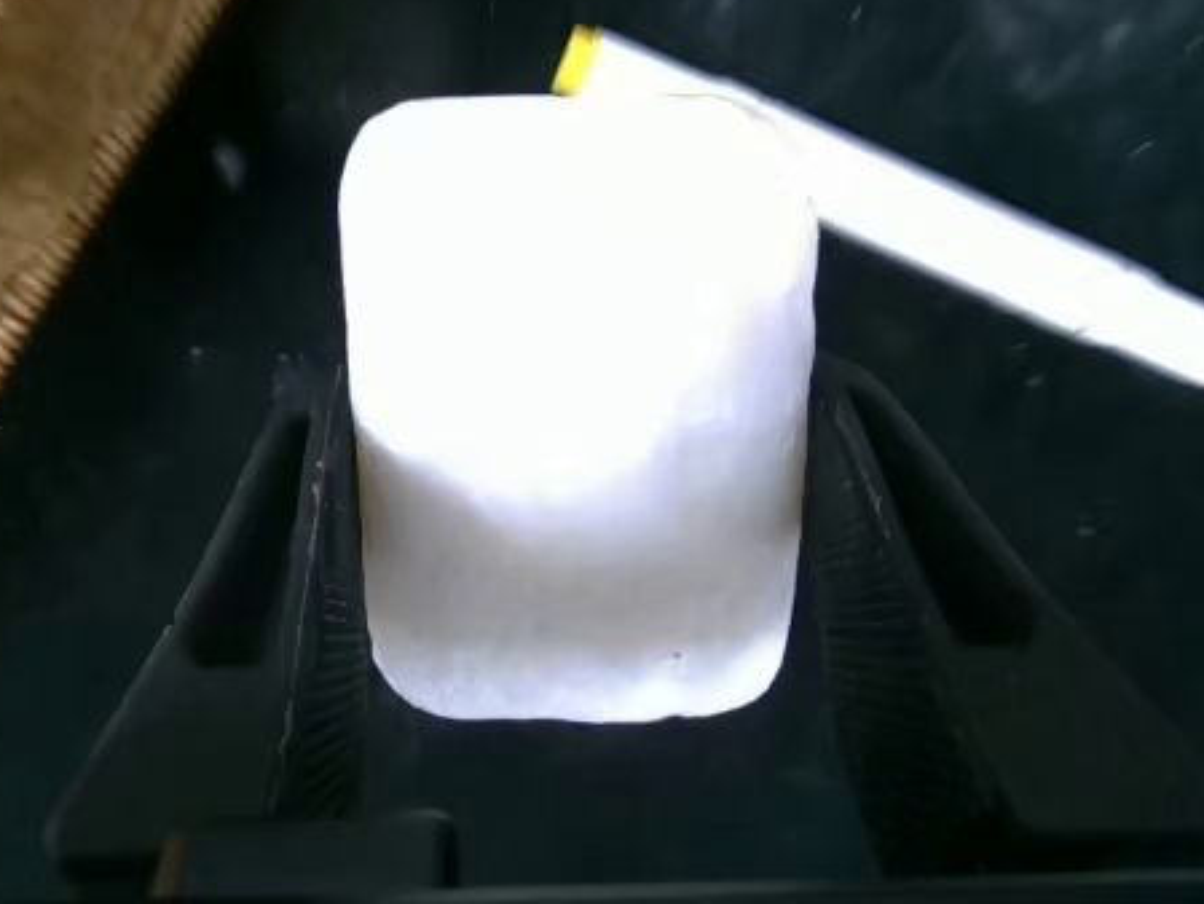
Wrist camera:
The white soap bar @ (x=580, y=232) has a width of 0.055 metres.
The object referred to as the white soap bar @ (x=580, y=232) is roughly 0.078 metres long.
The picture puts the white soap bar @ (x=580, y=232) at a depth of 0.099 metres.
